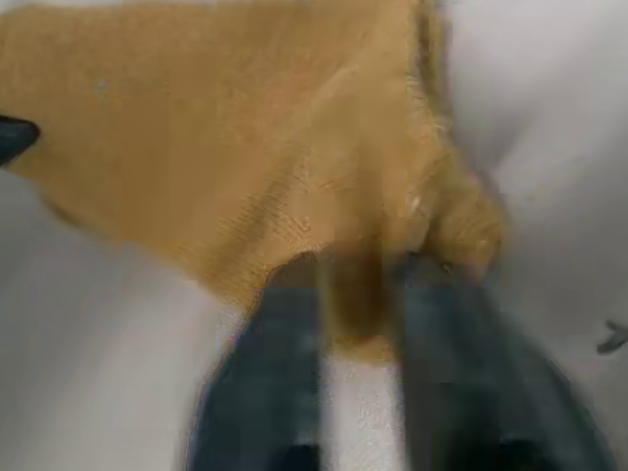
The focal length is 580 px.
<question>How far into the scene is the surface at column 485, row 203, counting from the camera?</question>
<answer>about 3.9in</answer>
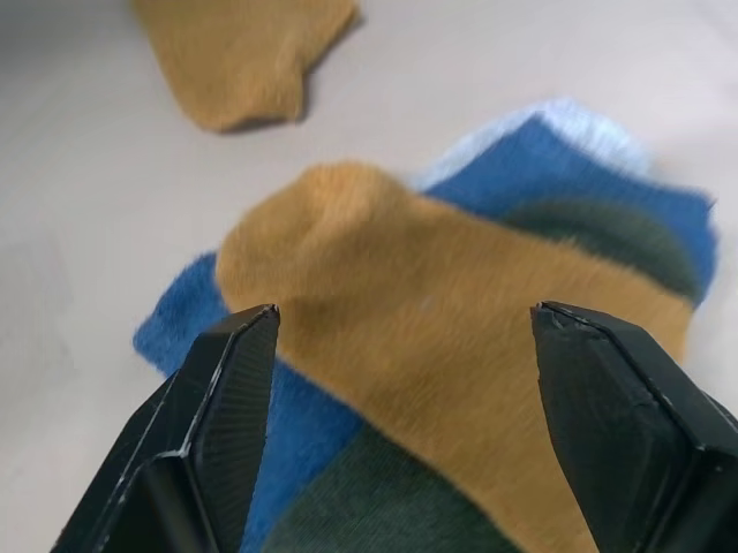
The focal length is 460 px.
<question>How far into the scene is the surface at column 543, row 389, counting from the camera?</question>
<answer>about 3.7in</answer>
